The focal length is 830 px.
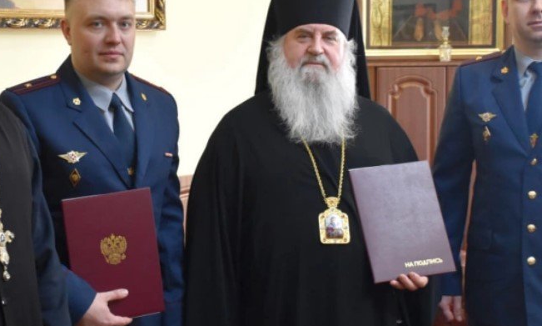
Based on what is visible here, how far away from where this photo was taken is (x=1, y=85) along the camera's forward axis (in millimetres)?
3891

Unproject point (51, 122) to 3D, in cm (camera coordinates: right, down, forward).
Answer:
(-65, -12, 240)

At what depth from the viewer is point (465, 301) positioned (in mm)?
2889

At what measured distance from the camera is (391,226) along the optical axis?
2.44 meters

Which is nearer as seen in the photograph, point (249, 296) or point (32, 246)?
point (32, 246)

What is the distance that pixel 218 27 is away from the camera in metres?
4.58

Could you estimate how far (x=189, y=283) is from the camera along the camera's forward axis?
8.27ft

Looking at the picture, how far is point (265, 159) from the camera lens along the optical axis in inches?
102

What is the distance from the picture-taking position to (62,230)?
2399 mm

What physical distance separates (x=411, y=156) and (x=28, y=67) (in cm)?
209

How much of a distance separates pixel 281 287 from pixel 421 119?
8.03ft

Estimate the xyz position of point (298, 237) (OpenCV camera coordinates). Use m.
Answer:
(0.08, 0.22, 2.51)

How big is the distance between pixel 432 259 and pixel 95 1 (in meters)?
1.26

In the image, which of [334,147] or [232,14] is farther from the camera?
[232,14]

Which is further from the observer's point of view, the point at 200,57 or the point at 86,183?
the point at 200,57

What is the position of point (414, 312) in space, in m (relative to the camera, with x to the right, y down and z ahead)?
(0.45, 0.47, 2.62)

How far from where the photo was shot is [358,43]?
2.86 metres

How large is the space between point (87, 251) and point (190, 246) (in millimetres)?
354

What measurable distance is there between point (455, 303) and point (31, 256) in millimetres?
1540

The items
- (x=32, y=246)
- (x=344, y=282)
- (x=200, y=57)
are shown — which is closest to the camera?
(x=32, y=246)

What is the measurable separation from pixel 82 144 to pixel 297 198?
669mm

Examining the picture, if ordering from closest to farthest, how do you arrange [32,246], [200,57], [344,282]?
[32,246], [344,282], [200,57]

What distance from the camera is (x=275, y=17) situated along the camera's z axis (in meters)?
2.80
